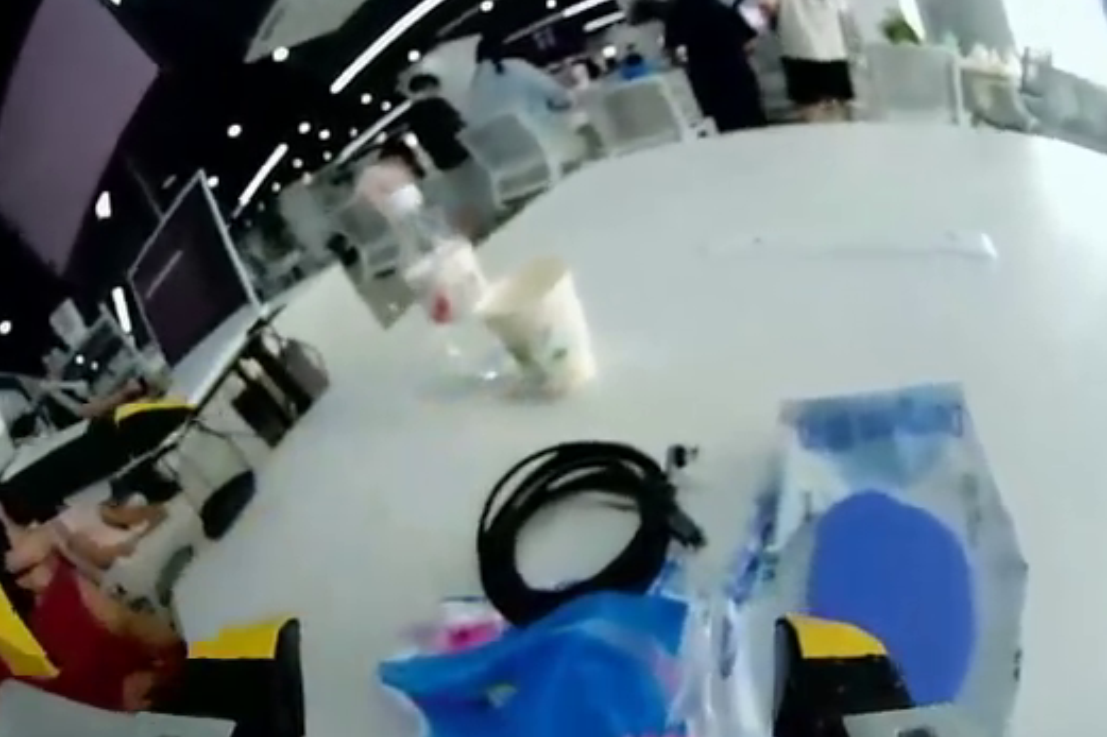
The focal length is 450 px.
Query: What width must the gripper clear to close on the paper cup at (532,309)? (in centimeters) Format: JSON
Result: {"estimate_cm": 5.5}
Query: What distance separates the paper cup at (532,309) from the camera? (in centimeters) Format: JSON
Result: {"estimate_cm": 27.1}
